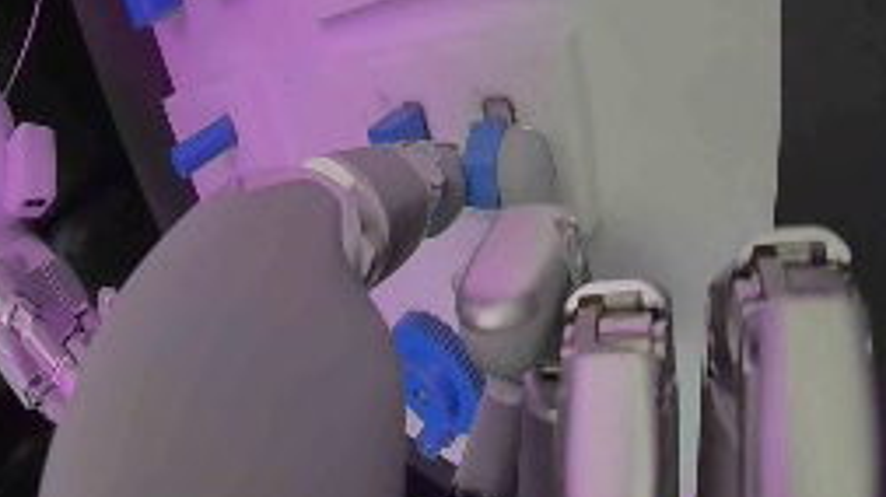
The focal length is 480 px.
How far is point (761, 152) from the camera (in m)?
0.102
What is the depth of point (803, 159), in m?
0.097
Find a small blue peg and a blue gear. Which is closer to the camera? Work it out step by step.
Small blue peg: pixel (488, 152), depth ≈ 12.9 cm
Blue gear: pixel (425, 379), depth ≈ 23.0 cm
Compare the depths: 12.9 < 23.0
Closer to the camera: small blue peg
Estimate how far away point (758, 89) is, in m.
0.097
